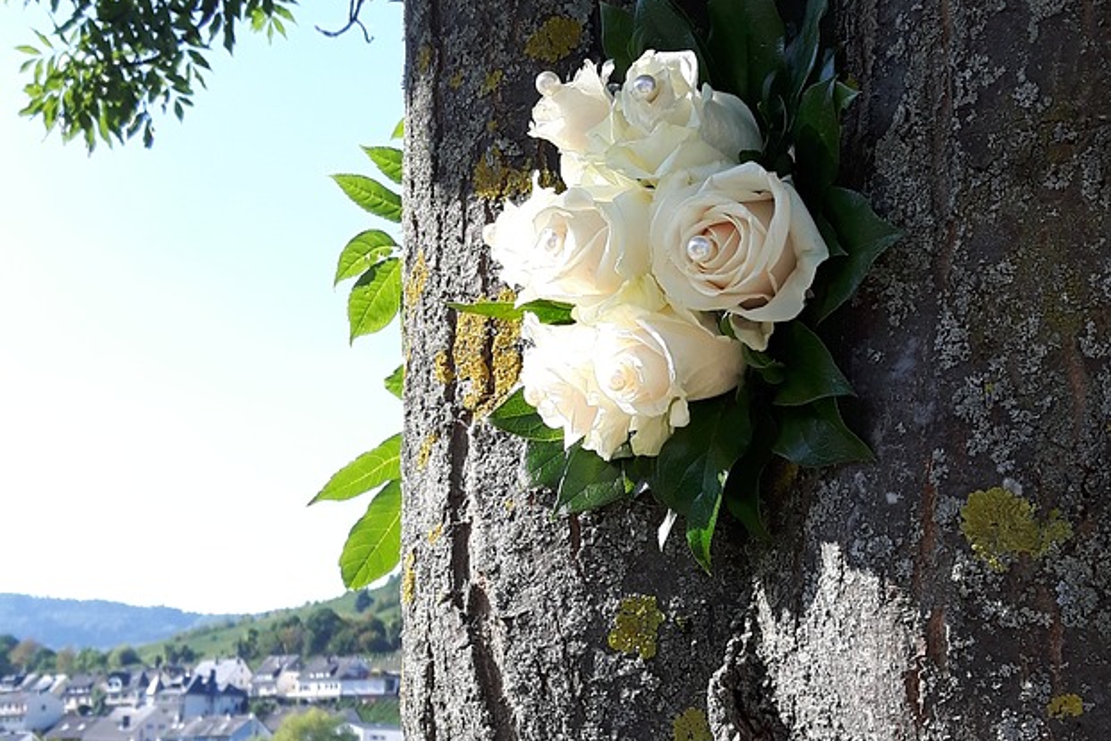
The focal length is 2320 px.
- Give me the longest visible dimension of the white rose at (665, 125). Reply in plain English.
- In real life, the white rose at (665, 125) is about 7.0 cm long.
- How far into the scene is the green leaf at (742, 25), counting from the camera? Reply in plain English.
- The camera is separated from the green leaf at (742, 25) by 89.9 cm.
